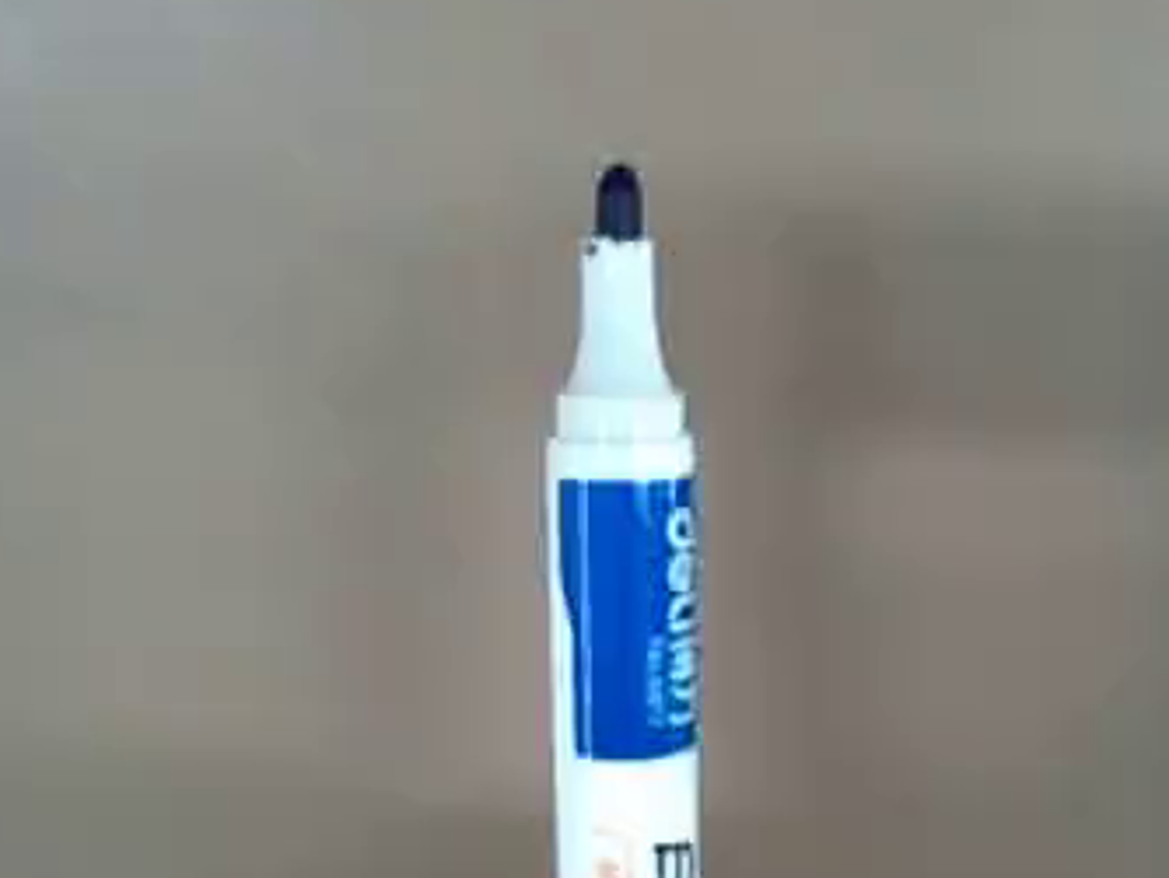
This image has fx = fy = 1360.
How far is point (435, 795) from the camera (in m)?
0.209
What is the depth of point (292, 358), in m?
0.188
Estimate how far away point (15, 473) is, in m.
0.190
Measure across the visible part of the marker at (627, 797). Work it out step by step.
Actual span: about 1.4 cm
Edges: (558, 797), (694, 797)
Apparent span = 694 - 558 = 136 px
